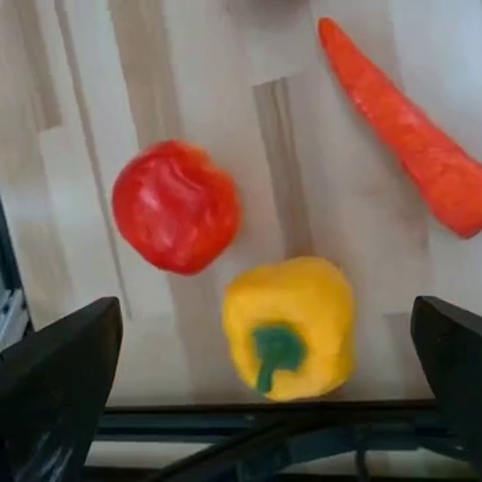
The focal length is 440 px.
If a tool must reach the yellow pepper at (288, 326) from the side facing the carrot, is that left or right, from the camera's view?
=> Right
Seen from the camera, which direction should I sweep my arm to get from the carrot over to the red pepper at (176, 205): right or left?
=> Left
A cursor meant for the red pepper at (176, 205) was placed on the yellow pepper at (288, 326) by mistake. Which direction, as seen in this photo, corrects it: right or left?
=> Left
